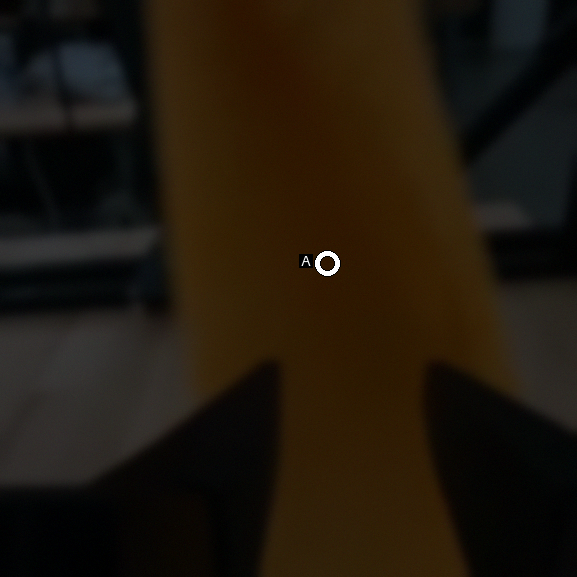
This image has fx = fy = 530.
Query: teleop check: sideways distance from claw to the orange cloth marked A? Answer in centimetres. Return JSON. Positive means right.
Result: {"right_cm": -0.7}
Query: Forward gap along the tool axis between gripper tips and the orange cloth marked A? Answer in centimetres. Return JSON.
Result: {"value_cm": 3.9}
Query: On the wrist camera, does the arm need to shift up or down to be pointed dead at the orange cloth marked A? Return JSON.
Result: {"value": "up"}
